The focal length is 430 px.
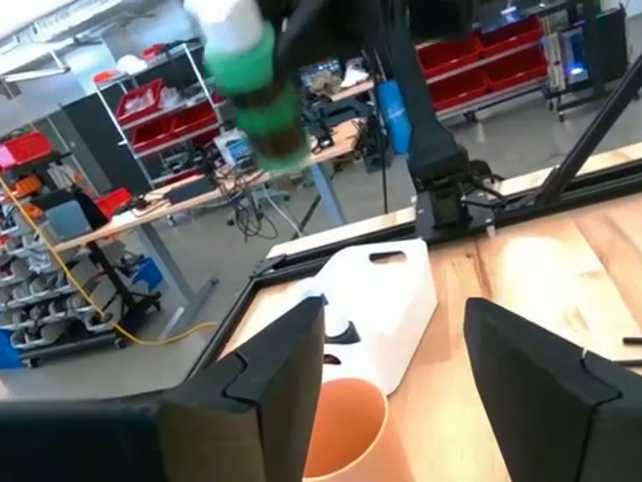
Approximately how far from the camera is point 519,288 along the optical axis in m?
0.50

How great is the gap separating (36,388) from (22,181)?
1286mm

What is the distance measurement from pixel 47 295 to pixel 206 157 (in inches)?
54.76

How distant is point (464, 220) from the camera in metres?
0.67

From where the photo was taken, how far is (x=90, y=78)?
4.90 meters

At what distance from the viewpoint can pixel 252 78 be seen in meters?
0.20

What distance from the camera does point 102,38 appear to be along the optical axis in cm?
479.3

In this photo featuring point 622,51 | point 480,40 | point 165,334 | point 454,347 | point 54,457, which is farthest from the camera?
point 480,40

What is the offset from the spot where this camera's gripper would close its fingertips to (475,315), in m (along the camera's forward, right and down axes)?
(-0.013, 0.015, -0.003)

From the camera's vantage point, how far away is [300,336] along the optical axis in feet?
0.27

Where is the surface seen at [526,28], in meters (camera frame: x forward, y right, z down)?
(3.571, 1.764, -1.824)

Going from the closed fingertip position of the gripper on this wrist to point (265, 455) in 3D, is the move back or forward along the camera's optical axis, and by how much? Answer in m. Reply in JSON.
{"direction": "back", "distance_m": 0.045}

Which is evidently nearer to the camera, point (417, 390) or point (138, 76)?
point (417, 390)

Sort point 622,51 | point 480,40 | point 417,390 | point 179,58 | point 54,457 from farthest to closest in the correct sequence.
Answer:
point 179,58 → point 480,40 → point 622,51 → point 417,390 → point 54,457

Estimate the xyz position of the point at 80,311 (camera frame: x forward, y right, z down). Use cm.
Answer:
(282.3, -149.4, 44.0)

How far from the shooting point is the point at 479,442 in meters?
0.35

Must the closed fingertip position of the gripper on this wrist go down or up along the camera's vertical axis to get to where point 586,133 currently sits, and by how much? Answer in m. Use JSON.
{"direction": "up", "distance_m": 0.168}

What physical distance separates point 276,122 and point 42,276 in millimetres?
3090

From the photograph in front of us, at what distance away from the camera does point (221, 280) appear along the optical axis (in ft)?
10.62

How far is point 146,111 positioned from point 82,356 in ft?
8.95

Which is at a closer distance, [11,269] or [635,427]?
[635,427]

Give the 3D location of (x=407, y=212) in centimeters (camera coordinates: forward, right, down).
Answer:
(83.0, 16.8, -5.6)

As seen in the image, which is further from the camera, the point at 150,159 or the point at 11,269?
the point at 150,159

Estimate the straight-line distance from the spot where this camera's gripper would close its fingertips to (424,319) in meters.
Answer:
0.42

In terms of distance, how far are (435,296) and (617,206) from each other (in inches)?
11.59

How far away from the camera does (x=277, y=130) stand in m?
0.22

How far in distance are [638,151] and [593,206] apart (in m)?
0.19
